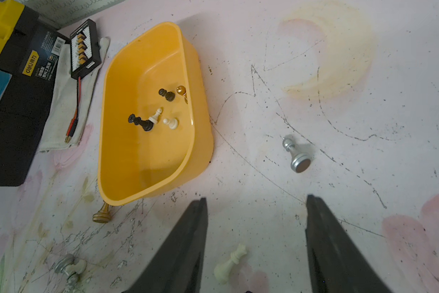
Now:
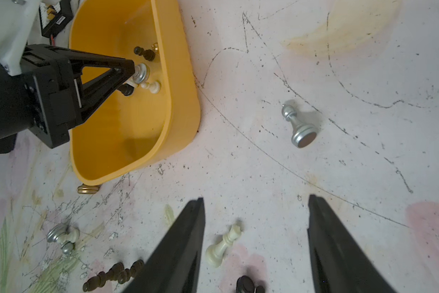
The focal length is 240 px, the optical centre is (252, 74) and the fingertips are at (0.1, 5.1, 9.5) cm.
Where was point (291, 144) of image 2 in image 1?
[290, 170]
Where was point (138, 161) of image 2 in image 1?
[159, 184]
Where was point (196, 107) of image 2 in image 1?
[210, 140]
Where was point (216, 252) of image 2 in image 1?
[223, 270]
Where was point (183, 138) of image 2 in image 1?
[197, 167]
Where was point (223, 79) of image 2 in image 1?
[234, 118]
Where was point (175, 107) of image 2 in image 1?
[197, 137]
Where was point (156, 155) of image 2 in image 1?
[175, 179]
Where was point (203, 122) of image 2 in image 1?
[215, 154]
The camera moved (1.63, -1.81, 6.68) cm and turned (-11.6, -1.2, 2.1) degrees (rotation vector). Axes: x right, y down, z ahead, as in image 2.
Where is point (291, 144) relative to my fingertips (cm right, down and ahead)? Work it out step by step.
Same point in image 1: (290, 170)
Lens distortion: small, but non-square pixels can throw off triangulation
Estimated depth: about 23.9 cm
Right of the camera: about 3.9 cm
Down from the camera: about 6.5 cm
From the fingertips = (right, down, depth) - fingertips = (3.9, 6.5, 23.9) - (0.1, 5.1, 9.5) = (3.8, 1.4, 14.4) cm
Between the fingers? no
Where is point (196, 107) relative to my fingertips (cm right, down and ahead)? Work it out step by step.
Same point in image 1: (210, 140)
Lens distortion: small
Corrected for the turn = (210, 140) rotated by (11.6, 1.2, -2.1) degrees = (218, 91)
Disparity in x = 218 - 196 = 22 px
Pixels from centre = 218 - 252 = -34 px
Depth = (focal length * move right - pixels from centre * move ahead) / disparity = (240 * 1.63 - (-34) * 6.68) / 22 = (391.2 - (-227.12)) / 22 = 618.32 / 22 = 28.1 cm
Right of the camera: about -6.4 cm
Down from the camera: about 3.6 cm
From the fingertips = (right, down, depth) - fingertips = (-6.4, 3.6, 28.1) - (0.1, 5.1, 9.5) = (-6.5, -1.5, 18.6) cm
Between the fingers? no
